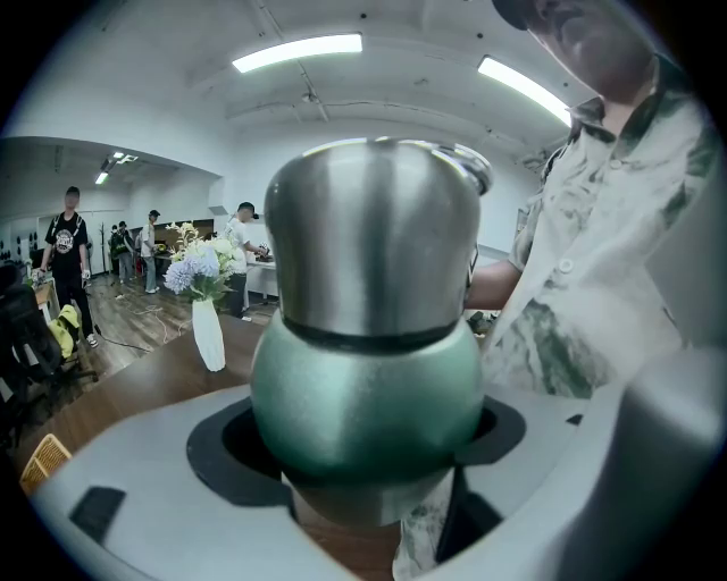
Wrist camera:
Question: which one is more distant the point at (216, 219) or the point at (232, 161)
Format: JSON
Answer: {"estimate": "point at (216, 219)"}

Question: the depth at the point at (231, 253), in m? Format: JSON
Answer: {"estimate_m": 0.37}

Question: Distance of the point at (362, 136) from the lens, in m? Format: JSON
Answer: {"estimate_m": 2.06}

